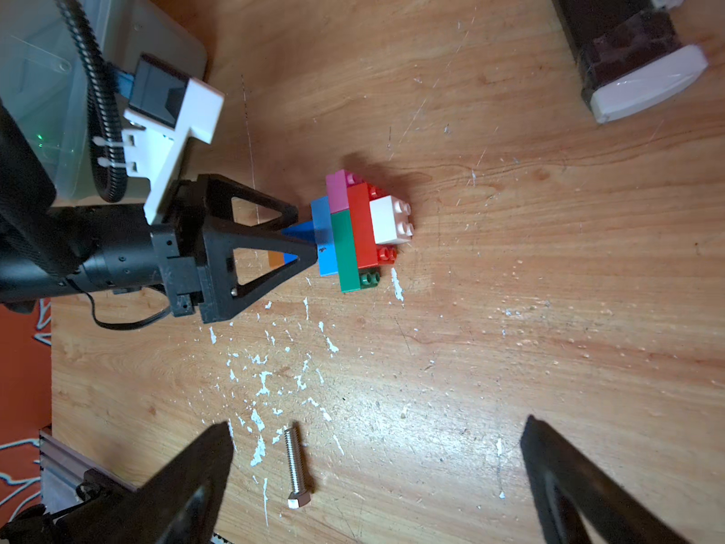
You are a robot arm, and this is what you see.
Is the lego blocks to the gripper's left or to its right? left
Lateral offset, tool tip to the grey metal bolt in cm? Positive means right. -8.2
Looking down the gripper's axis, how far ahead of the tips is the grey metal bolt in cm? 12.6
